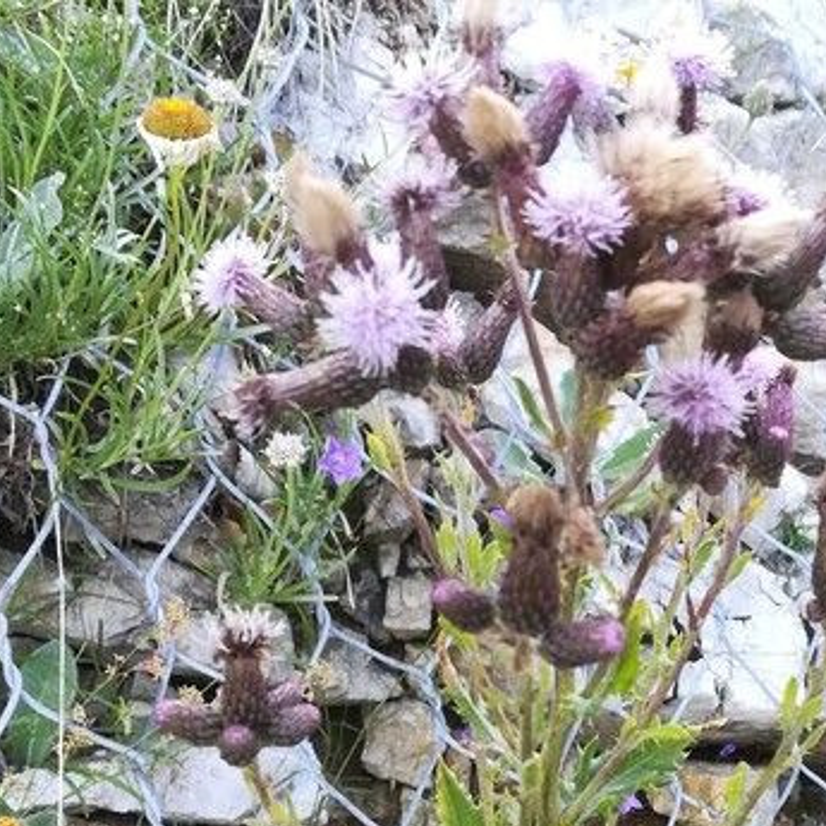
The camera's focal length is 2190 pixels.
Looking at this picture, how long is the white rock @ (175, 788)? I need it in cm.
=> 9 centimeters end to end.
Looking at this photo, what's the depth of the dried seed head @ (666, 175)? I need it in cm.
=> Depth: 37 centimeters.
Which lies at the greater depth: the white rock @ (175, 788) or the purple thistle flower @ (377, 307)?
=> The white rock is the farther one.
